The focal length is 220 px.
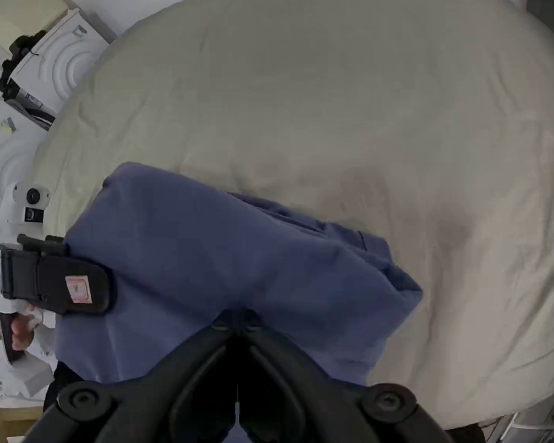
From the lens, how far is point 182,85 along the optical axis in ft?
0.825

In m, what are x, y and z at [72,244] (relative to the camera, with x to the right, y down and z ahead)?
(-0.138, 0.018, 0.106)

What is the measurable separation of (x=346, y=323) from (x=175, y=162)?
211 millimetres

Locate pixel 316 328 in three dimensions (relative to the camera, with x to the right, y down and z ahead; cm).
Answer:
(2.4, 6.0, 11.6)

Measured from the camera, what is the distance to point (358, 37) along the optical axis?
203mm

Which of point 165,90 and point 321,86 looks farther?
point 165,90

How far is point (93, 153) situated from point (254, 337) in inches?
15.67

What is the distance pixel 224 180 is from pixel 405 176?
148 mm

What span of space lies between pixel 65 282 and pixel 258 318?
126mm

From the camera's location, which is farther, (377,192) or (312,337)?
(377,192)

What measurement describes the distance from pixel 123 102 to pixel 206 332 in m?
0.427

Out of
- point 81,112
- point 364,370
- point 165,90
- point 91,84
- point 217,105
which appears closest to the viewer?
point 364,370

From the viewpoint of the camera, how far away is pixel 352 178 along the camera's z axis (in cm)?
16.0

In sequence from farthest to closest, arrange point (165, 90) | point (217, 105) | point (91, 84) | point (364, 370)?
point (91, 84), point (165, 90), point (217, 105), point (364, 370)

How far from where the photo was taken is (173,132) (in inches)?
8.85

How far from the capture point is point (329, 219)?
0.510ft

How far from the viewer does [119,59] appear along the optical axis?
0.438 m

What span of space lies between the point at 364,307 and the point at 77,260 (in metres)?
0.177

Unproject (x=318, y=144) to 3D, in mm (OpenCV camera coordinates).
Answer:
(35, -63, 174)

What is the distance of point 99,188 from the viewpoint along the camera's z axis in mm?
239

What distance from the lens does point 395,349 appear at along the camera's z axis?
0.120 metres

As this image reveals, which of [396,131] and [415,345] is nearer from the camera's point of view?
[415,345]

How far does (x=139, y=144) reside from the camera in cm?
23.8
